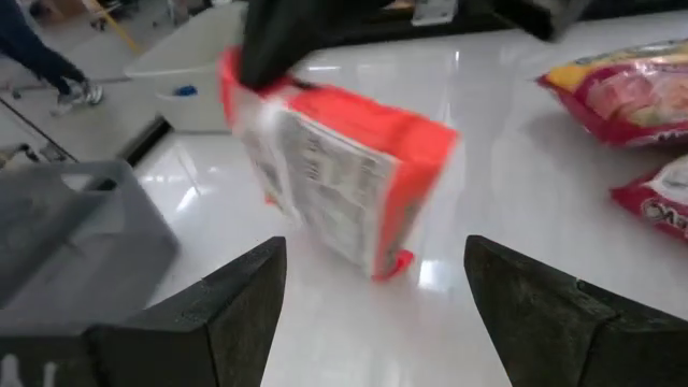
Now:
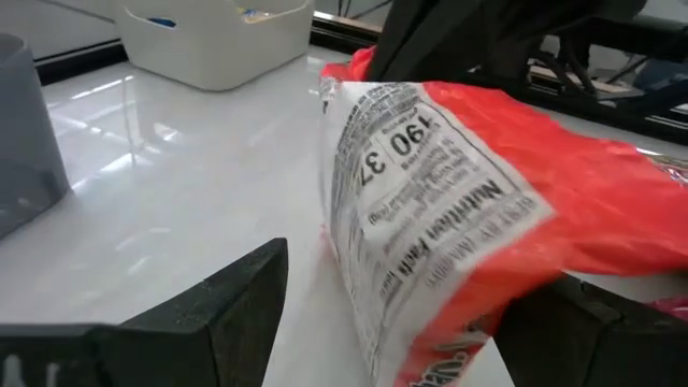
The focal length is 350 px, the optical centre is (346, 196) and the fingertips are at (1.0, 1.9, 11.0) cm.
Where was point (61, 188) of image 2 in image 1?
[174, 242]
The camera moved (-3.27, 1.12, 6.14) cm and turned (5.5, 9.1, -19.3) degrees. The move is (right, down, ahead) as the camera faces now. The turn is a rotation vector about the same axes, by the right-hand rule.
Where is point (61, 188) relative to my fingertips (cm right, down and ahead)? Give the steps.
In image 1: (174, 242)
Lens distortion: small
Without the rotation = (174, 242) rotated by (-5.5, -9.1, 19.3) degrees = (85, 206)
Shift in x = 85 - 61 = 24 px
Pixels from centre = 85 - 346 = -261 px
Depth = (focal length × move right - pixels from centre × move ahead) / shift = (350 × (-3.27) - (-261) × 6.14) / 24 = (-1144.5 - (-1602.54)) / 24 = 458.04 / 24 = 19.1 cm
Right of the camera ≈ -15.8 cm
Down from the camera ≈ -0.5 cm
Offset = (right, down, depth) - fingertips = (-15.8, -0.5, 19.1) - (1.0, 1.9, 11.0) = (-16.8, -2.4, 8.1) cm
Between the fingers? no
